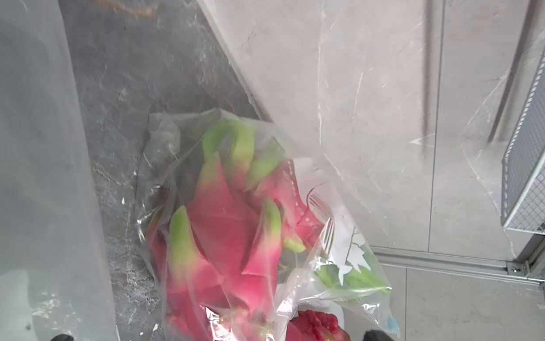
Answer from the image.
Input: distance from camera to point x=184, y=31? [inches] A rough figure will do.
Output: 12
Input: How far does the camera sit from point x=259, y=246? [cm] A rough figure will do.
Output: 21
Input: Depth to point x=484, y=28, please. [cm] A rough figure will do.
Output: 35
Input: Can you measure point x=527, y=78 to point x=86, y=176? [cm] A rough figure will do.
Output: 46
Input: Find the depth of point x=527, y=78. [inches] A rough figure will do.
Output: 15
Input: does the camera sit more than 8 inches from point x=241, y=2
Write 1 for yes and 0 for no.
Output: 1
